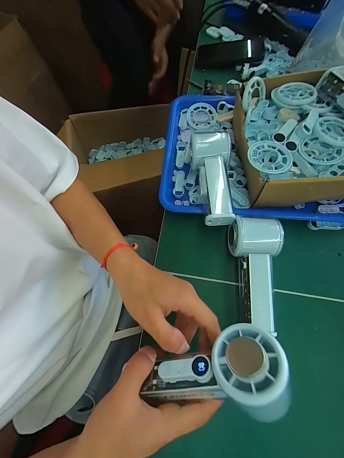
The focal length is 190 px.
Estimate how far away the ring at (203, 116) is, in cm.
37.6
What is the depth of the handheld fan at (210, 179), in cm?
30.3
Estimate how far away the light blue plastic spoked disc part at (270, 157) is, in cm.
26.0
